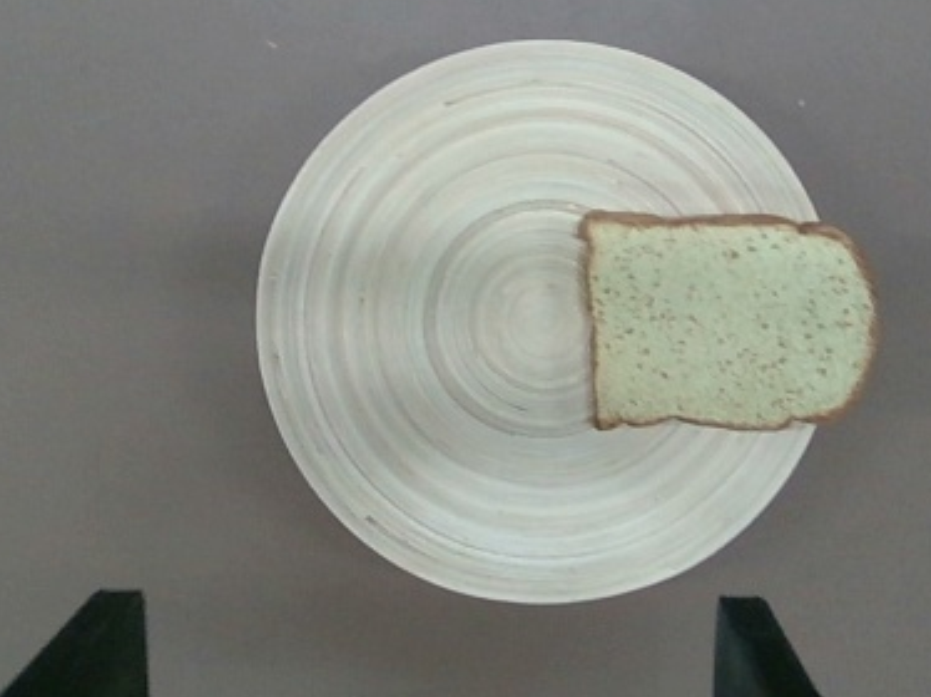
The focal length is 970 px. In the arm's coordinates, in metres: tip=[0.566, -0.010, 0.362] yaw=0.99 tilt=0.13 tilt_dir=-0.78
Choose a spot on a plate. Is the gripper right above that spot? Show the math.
Plate: pixel (439, 364)
Going straight down, the gripper lands at: (493, 223)
Error right in the picture ≈ -0.031 m
Error up in the picture ≈ -0.078 m
Picture right, in the arm's axes = (cos(yaw), sin(yaw)) = (cos(0.99), sin(0.99)) = (0.549, 0.836)
Picture up, in the arm's axes = (-sin(yaw), cos(yaw)) = (-0.836, 0.549)
Move = error right · picture right + error up · picture up = -0.031 · (0.549, 0.836) + (-0.078) · (-0.836, 0.549) = (0.048, -0.069) m
Goal = tip + move = (0.566, -0.010) + (0.048, -0.069) = (0.614, -0.079) m
Distance to move = √(0.048² + (-0.069)²) = 0.084 m
Lined up (within 0.02 m)? 0.084 ≥ 0.02, so no
